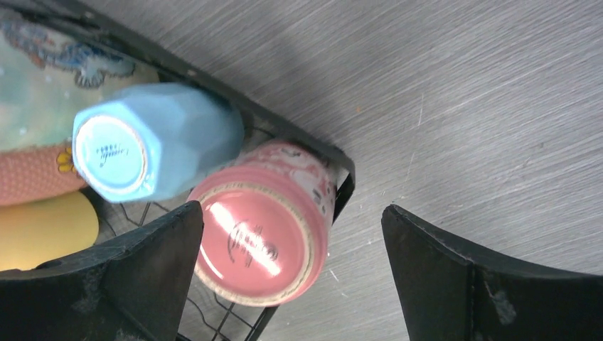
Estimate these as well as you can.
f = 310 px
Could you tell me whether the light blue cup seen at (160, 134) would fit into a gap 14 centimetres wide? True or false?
true
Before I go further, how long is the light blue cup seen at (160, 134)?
12.3 centimetres
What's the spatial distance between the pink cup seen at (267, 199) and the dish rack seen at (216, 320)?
25.4 centimetres
